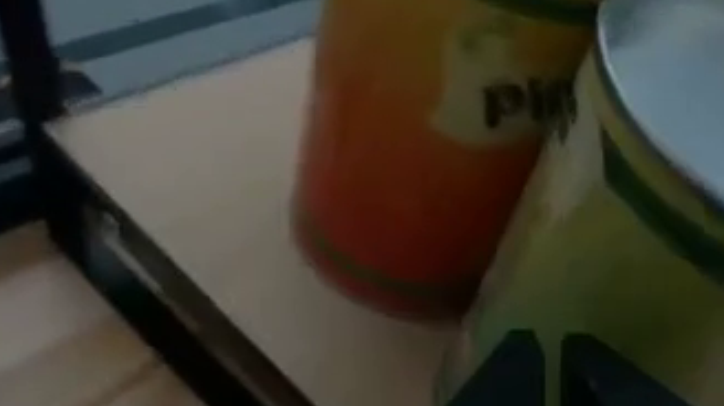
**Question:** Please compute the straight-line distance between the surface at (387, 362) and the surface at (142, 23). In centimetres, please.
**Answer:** 170.3 centimetres

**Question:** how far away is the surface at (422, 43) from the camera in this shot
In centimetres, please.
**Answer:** 12.7 centimetres

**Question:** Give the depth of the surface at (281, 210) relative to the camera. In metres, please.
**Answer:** 0.193 metres

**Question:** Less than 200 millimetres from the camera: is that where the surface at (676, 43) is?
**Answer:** Yes

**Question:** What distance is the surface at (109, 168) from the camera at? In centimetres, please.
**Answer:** 19.5 centimetres

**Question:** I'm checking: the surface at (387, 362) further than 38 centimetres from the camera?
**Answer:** No

